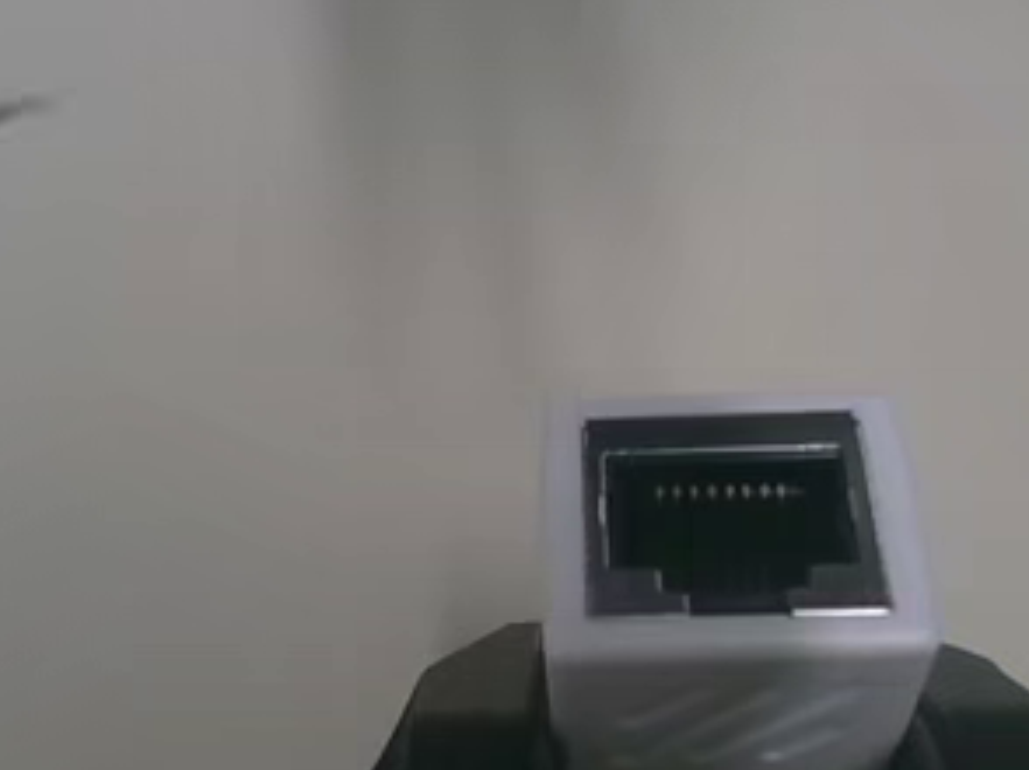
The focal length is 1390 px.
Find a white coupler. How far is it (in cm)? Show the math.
Location: (726, 603)
Opposite edges: (548, 660), (936, 645)
Apparent size = sqrt((936 - 548)^2 + (660 - 645)^2) = 388 px
Actual size ≈ 2.1 cm
Distance from the camera = focal length * actual size / apparent size = 1390 * 2.1 / 388 = 7.5 cm
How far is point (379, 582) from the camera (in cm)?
10.5
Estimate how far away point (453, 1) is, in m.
0.13
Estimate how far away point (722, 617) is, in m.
0.07
